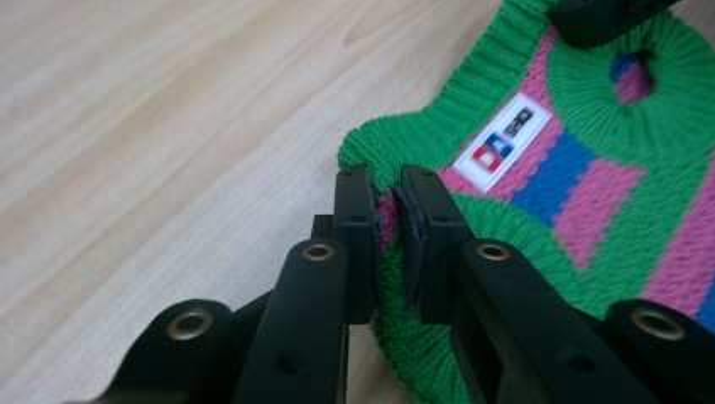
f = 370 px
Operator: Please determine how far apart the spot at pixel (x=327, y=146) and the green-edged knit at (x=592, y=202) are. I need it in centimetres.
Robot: Approx. 9.3 centimetres.
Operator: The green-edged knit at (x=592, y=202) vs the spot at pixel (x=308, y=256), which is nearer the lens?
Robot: The spot at pixel (x=308, y=256).
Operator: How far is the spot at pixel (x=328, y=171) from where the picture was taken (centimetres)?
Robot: Approx. 13.3 centimetres.
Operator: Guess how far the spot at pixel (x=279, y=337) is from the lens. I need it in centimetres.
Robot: Approx. 5.4 centimetres.
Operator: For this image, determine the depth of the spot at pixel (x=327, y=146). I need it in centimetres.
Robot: Approx. 13.7 centimetres.
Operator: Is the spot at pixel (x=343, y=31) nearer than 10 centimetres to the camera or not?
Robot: No.
